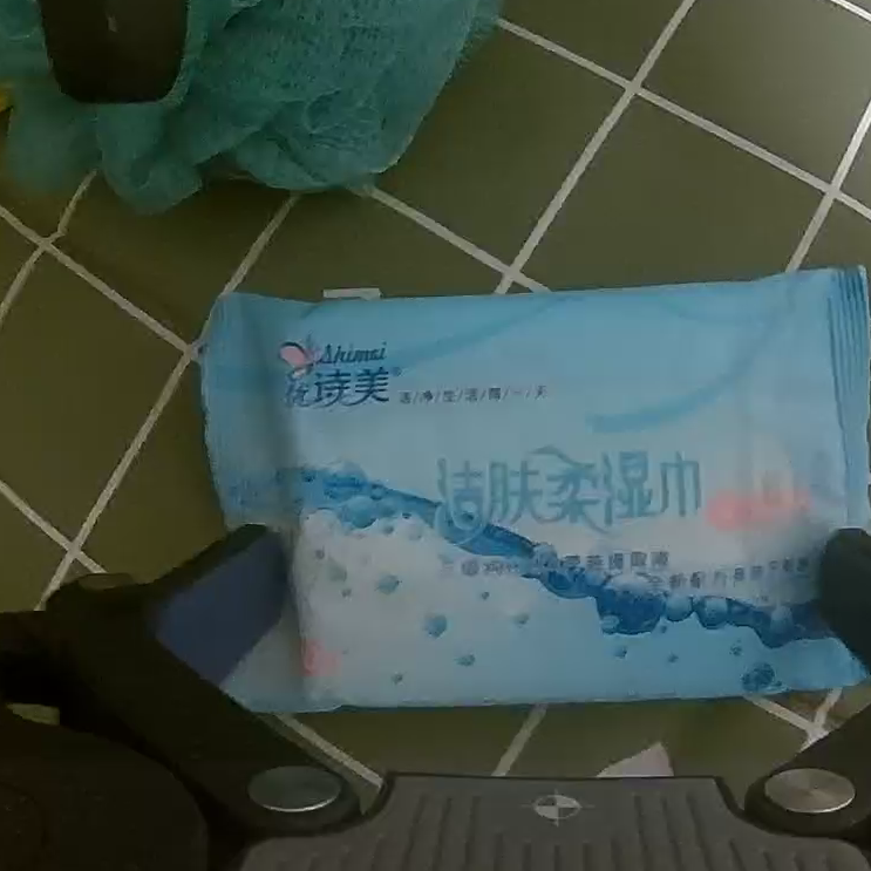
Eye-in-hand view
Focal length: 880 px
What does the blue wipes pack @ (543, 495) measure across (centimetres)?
6.9 cm
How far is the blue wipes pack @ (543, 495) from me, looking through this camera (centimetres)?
14.0 cm
